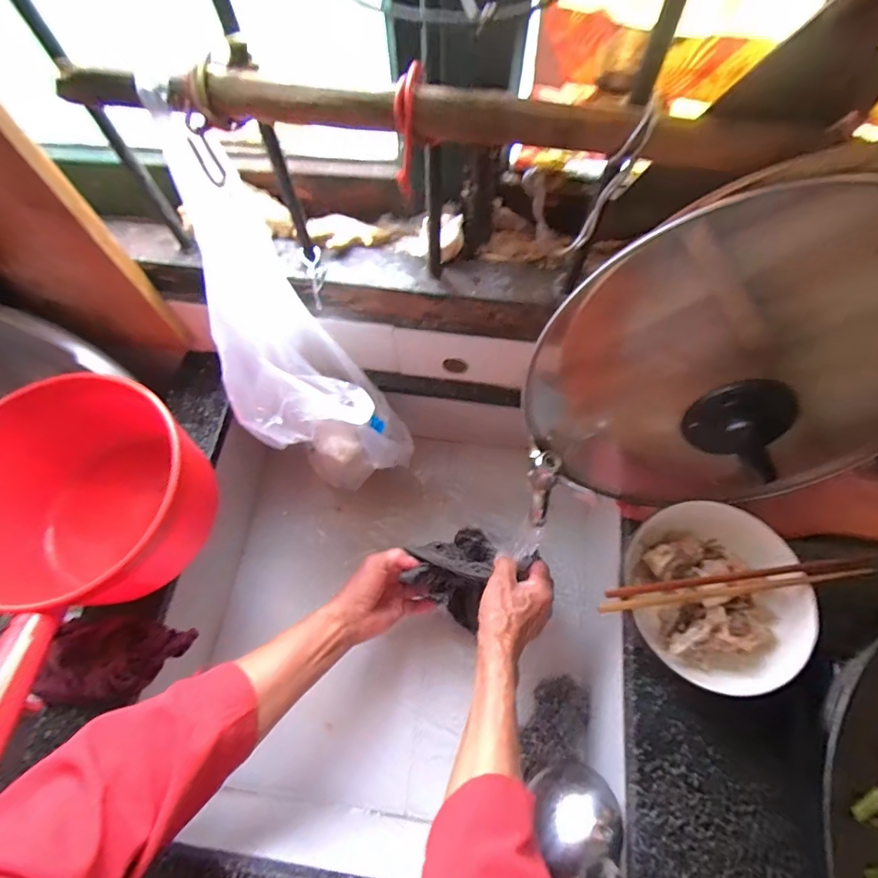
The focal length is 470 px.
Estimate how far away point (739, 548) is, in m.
0.40
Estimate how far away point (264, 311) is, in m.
0.38
